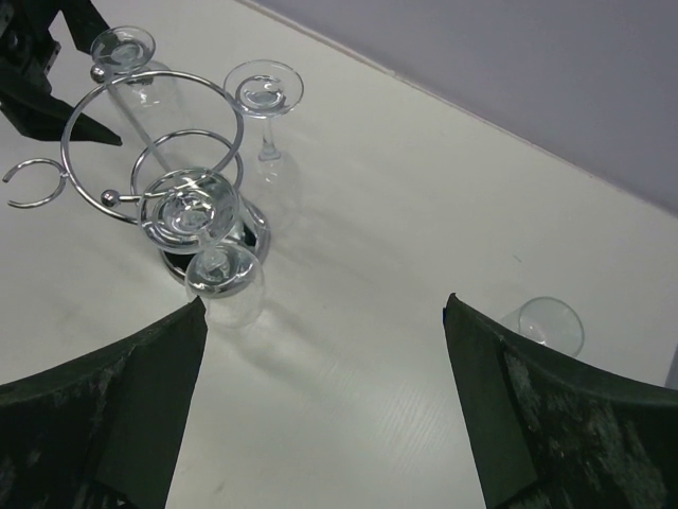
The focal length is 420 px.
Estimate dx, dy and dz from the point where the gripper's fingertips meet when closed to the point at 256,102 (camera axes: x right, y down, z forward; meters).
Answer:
(-0.068, -0.154, 0.213)

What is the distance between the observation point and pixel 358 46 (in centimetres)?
68.9

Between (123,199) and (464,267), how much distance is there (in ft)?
1.363

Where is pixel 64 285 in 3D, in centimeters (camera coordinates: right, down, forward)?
(-36.2, 3.8, 53.6)

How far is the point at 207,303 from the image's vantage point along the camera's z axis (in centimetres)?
53.1

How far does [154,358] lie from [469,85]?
63.7 cm

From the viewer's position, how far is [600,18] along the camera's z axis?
45.2 centimetres

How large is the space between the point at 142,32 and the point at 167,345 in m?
0.379

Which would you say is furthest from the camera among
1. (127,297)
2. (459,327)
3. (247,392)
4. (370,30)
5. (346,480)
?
(370,30)

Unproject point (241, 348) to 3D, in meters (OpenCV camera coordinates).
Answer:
(-0.124, 0.113, 0.511)

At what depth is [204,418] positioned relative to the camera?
0.480m

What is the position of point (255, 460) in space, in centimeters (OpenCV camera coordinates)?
(-9.7, 22.9, 46.4)

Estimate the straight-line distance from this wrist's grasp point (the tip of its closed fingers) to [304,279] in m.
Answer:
0.399

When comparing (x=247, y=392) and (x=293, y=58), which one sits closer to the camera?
(x=247, y=392)

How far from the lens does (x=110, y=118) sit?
0.637 meters

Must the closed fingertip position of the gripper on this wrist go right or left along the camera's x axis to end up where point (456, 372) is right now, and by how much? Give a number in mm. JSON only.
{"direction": "right", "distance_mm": 44}

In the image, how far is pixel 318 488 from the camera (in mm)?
455

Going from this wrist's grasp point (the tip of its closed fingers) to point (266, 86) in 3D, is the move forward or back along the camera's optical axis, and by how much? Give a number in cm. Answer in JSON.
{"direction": "forward", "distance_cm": 22.1}

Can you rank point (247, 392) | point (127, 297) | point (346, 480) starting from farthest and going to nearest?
point (127, 297) → point (247, 392) → point (346, 480)

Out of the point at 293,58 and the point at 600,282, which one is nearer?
the point at 600,282

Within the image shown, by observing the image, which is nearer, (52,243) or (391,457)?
(391,457)

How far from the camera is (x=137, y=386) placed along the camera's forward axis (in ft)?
0.322

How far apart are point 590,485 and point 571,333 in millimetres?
408

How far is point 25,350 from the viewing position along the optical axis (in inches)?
19.86

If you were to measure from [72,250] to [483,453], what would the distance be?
60.0 cm

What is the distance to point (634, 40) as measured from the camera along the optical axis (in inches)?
17.77

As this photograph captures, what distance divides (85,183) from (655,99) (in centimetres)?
75.2
